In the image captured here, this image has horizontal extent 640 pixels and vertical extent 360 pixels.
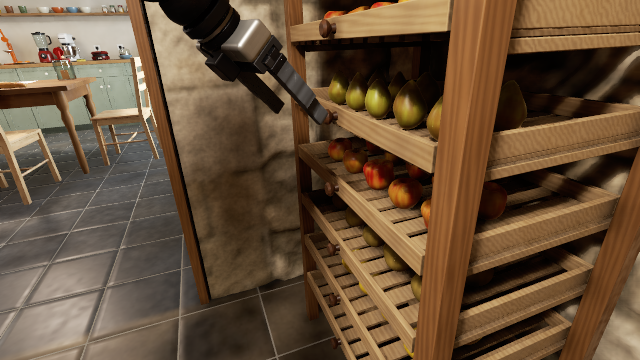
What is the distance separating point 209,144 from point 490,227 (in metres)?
0.93

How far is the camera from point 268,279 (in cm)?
144.3

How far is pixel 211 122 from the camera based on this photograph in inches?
43.59

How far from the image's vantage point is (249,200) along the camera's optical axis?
1273mm

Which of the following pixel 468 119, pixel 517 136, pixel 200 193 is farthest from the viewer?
pixel 200 193

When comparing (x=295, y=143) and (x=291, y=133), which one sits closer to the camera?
(x=295, y=143)

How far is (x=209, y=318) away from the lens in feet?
4.18

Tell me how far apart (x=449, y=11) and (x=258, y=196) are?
3.470ft

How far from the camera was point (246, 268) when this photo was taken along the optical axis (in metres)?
1.38

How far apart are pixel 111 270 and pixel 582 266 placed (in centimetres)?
185.3

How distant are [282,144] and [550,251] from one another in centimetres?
88.5

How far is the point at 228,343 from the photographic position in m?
1.16

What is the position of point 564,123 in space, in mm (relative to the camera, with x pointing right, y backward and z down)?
(347, -448, -80)

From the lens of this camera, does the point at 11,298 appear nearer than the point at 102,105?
Yes

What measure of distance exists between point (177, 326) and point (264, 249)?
442mm

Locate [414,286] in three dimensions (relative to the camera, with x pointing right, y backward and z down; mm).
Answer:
(179, -600, 202)

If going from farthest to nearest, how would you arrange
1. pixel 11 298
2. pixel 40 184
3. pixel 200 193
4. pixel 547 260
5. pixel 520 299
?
pixel 40 184, pixel 11 298, pixel 200 193, pixel 547 260, pixel 520 299

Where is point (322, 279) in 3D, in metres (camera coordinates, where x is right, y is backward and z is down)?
(0.009, -1.157, 0.365)

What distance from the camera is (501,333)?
733 millimetres

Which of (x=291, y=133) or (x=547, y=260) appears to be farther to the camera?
(x=291, y=133)

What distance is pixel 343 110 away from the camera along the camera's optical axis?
60.1 cm

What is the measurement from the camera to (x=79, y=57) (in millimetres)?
4488

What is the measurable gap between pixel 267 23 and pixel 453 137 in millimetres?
902
